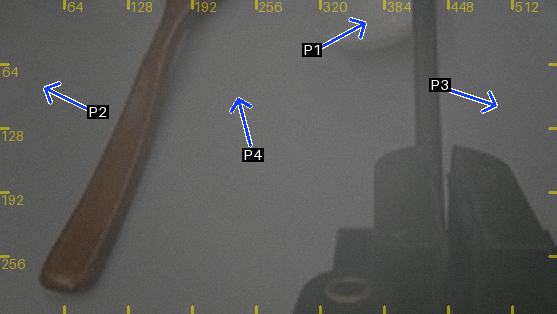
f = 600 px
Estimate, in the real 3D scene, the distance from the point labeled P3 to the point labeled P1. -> 5.2 centimetres
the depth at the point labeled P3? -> 18.4 centimetres
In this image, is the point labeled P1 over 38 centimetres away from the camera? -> no
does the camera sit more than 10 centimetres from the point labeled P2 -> yes
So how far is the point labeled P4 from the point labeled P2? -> 8.1 centimetres
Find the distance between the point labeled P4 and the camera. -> 21.5 centimetres
